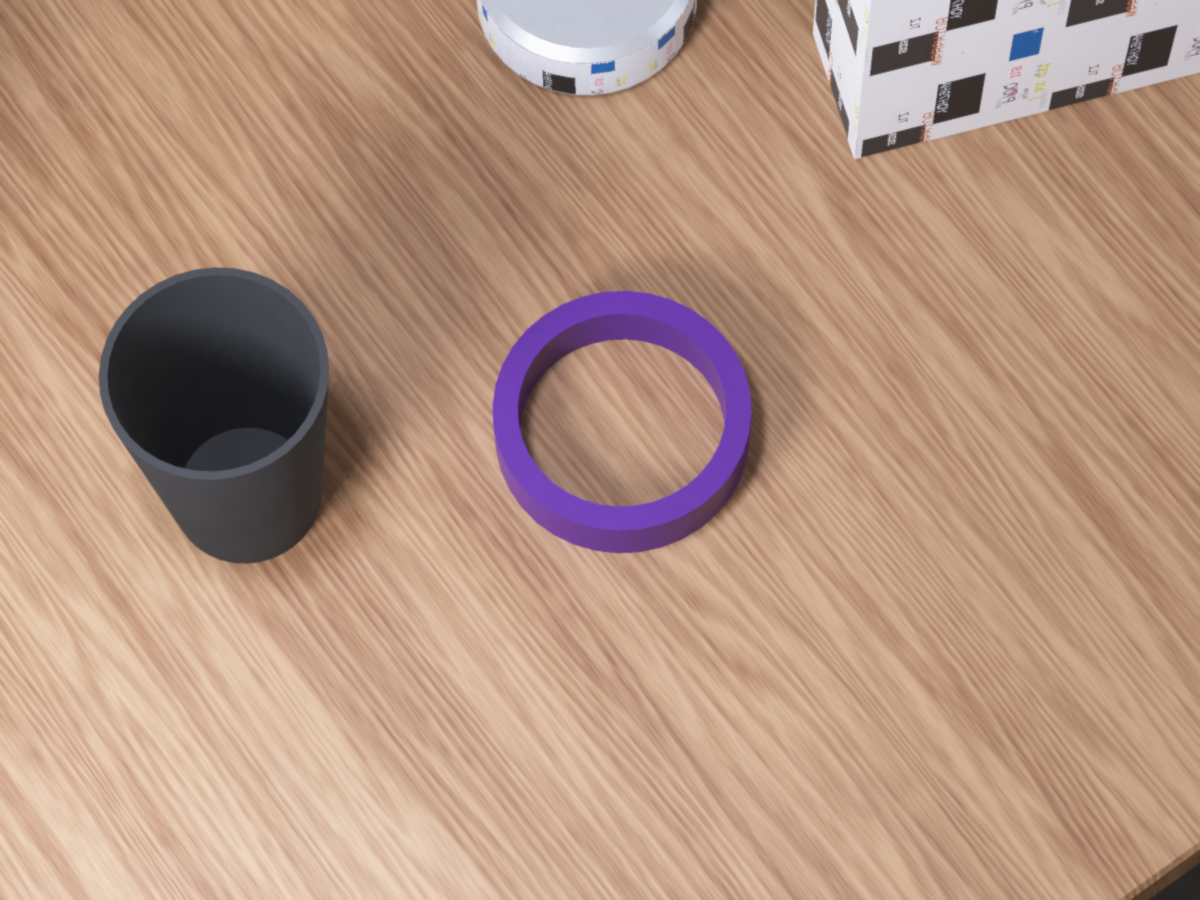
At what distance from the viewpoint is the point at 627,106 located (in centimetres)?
149.2

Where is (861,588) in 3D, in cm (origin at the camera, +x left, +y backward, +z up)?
(-9.5, -141.7, -5.0)

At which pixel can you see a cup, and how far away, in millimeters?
[223,407], 1424 millimeters

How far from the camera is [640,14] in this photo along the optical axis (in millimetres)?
1467

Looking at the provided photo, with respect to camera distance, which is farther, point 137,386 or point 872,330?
point 872,330

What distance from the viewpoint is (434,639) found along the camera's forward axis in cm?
141.3

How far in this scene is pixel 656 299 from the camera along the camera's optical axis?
1.435 meters

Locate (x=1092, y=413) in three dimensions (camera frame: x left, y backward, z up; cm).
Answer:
(-18.2, -144.2, 1.4)

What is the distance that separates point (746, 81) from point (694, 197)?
0.053 m

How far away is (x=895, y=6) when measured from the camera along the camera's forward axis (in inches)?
54.06

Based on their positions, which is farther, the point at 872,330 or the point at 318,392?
the point at 872,330

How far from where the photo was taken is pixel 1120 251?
146.6cm

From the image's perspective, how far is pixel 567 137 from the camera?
4.879ft

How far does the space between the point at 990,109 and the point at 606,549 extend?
22.6cm

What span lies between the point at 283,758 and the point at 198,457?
12.0cm

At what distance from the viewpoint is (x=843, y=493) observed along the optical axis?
1.431 m

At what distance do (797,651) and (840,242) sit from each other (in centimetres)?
16.4
